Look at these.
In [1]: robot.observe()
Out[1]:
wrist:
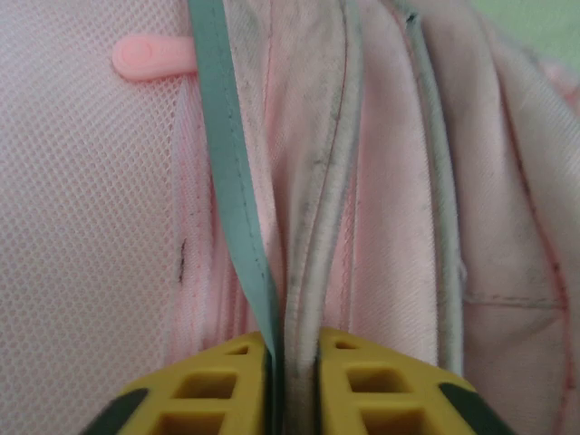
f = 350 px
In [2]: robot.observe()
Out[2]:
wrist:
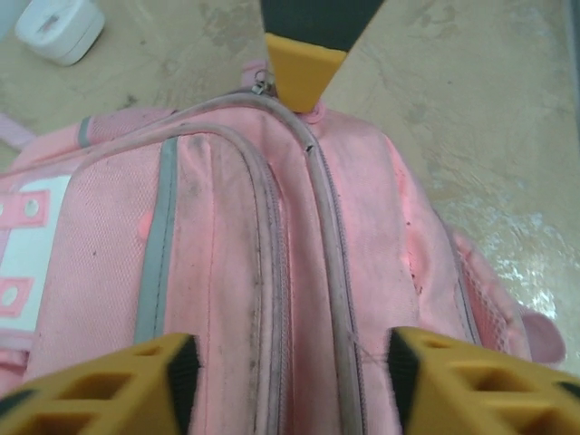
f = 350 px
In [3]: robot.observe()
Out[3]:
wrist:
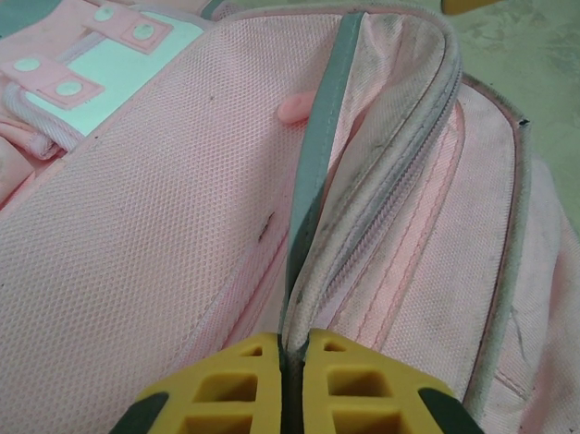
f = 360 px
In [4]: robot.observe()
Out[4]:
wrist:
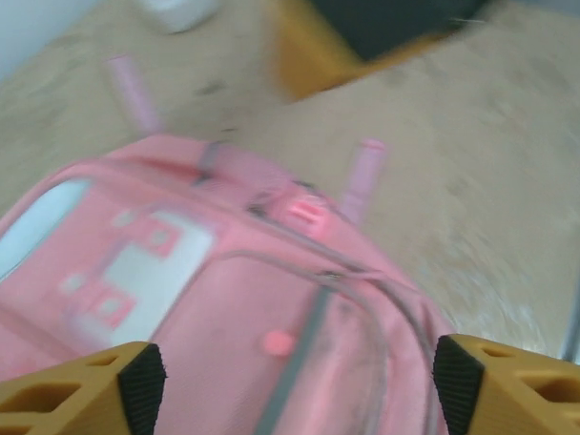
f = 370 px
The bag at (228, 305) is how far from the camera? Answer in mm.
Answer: 236 millimetres
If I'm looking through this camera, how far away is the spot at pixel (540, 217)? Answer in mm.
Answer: 350 millimetres
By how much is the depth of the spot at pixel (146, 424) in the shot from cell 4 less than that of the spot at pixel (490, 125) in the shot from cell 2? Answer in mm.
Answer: 207 millimetres
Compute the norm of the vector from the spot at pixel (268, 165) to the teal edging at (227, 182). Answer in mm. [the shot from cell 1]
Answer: 12 millimetres
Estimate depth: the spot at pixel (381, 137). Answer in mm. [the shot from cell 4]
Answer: 407 millimetres
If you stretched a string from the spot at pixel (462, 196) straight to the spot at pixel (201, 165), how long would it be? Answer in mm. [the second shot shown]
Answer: 205 millimetres
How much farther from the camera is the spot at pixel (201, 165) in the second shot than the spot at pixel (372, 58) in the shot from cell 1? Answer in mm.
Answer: 62 millimetres
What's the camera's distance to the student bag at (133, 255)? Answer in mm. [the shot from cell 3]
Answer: 129 millimetres
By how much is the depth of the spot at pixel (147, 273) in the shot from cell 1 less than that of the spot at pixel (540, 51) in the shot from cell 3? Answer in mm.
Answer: 281 millimetres
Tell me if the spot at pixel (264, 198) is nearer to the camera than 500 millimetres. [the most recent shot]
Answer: yes
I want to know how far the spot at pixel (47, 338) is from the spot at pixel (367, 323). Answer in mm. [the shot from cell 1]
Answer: 81 millimetres
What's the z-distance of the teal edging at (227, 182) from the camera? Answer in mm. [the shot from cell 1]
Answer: 86 millimetres
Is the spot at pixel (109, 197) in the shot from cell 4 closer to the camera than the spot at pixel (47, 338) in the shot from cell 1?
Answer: no
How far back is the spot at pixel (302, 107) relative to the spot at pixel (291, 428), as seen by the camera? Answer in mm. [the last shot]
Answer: 247 millimetres
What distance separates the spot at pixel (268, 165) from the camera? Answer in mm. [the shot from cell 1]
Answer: 91 millimetres
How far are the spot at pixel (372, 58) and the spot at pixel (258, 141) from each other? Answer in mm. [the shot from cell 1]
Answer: 50 millimetres
